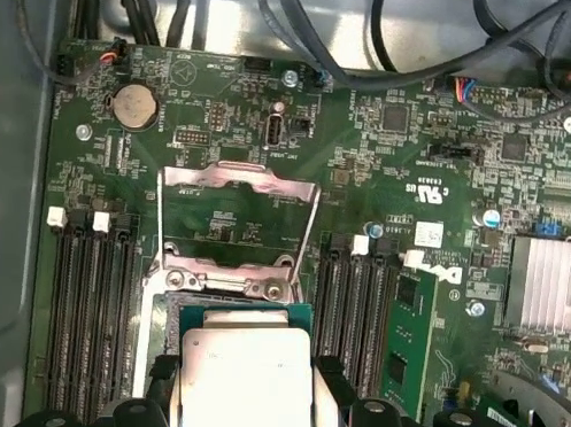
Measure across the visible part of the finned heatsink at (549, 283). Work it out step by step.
Actual size: about 4.2 cm
Edges: (547, 332), (552, 239)
Size in the image = sqrt((552 - 547)^2 + (332 - 239)^2) = 93 px
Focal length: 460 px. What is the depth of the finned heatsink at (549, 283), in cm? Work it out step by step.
Distance = focal length * actual size / size in the image = 460 * 4.2 / 93 = 20.8 cm
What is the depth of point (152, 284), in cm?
21.6
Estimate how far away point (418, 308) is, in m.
0.190
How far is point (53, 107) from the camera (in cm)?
21.8
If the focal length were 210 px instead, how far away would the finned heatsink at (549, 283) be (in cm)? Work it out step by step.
Distance = focal length * actual size / size in the image = 210 * 4.2 / 93 = 9.5 cm
